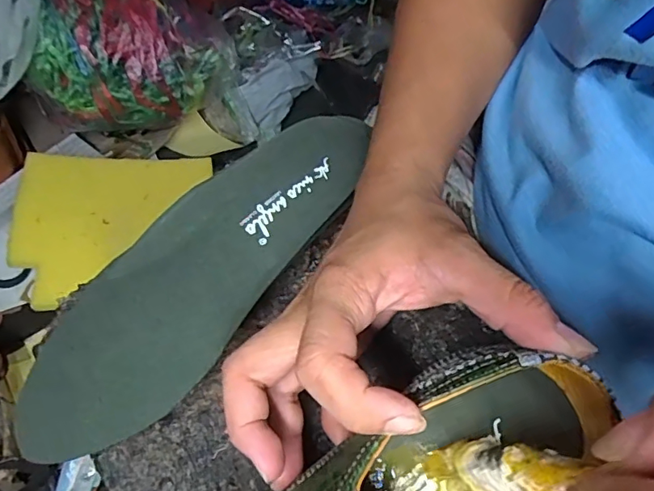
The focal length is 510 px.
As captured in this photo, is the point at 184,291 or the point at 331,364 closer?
the point at 331,364

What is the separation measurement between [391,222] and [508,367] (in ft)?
0.258

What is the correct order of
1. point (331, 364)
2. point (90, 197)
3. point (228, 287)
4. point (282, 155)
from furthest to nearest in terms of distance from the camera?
point (90, 197) → point (282, 155) → point (228, 287) → point (331, 364)

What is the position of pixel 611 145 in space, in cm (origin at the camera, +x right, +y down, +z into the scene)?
(12.3, -4.3, 22.6)

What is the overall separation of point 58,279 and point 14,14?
1.085 feet

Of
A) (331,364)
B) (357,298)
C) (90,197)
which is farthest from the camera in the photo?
(90,197)

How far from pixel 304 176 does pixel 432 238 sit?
131mm

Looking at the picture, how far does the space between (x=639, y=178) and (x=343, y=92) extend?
734 millimetres

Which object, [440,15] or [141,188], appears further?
[141,188]

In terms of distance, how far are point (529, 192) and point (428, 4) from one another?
0.133 m

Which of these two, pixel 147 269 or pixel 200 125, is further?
pixel 200 125

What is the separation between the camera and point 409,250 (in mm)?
218

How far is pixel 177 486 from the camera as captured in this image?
27.8 cm

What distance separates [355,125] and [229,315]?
0.151 metres

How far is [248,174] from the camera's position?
1.077ft

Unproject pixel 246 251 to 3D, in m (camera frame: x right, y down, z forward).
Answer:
(-0.050, 0.004, 0.307)

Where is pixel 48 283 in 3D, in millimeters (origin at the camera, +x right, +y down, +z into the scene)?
(-364, 50, 647)

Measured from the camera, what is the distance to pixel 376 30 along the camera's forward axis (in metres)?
0.937

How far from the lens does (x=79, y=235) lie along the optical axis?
0.689 metres

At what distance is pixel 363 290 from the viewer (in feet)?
0.698

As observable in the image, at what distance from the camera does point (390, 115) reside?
0.285 meters

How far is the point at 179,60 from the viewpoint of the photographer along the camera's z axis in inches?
29.03

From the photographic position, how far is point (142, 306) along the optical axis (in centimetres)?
29.9
